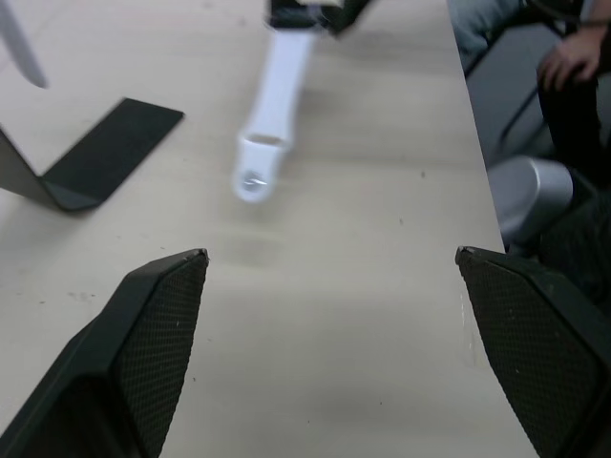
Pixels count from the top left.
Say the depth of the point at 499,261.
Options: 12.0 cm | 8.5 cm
8.5 cm
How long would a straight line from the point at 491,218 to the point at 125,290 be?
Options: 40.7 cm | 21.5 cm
21.5 cm
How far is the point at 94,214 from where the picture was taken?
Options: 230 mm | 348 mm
230 mm
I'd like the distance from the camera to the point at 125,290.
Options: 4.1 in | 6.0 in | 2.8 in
2.8 in
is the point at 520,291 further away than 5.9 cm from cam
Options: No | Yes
Yes
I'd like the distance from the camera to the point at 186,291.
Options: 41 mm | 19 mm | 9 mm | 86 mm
86 mm
